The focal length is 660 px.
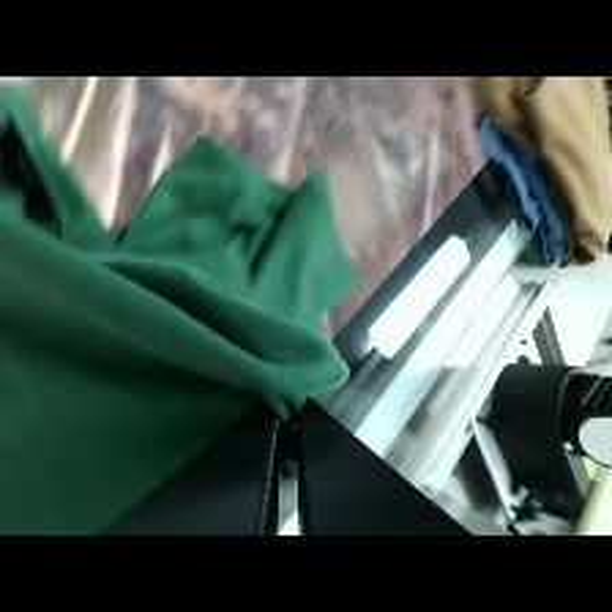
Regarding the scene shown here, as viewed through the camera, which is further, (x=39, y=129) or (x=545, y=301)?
(x=545, y=301)

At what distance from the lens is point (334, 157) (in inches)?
21.08

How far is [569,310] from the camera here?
852 millimetres

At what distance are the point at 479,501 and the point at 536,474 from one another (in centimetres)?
6.5

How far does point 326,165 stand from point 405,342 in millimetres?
186

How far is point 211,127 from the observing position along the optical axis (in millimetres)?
435

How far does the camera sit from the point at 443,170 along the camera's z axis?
0.658 metres

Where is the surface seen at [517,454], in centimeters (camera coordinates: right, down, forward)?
(23.9, 14.3, 67.6)

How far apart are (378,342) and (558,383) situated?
191 millimetres

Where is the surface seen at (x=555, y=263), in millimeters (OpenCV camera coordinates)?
(340, -67, 825)

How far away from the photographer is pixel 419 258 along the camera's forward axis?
63.5cm

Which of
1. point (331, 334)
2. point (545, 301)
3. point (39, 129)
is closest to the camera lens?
point (39, 129)

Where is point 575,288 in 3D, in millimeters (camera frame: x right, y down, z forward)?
(384, -38, 870)

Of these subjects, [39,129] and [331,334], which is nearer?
[39,129]

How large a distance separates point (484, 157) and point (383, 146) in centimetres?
17.0

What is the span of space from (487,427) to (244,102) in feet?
1.342

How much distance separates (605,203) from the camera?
776mm

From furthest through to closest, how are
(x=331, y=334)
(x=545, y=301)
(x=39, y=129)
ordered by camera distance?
(x=545, y=301), (x=331, y=334), (x=39, y=129)

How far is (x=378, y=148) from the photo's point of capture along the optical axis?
1.901ft

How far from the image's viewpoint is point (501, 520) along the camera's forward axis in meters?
0.701

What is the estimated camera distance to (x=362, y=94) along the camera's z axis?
55.2cm

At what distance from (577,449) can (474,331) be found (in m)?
0.153

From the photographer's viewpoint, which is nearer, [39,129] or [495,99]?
[39,129]
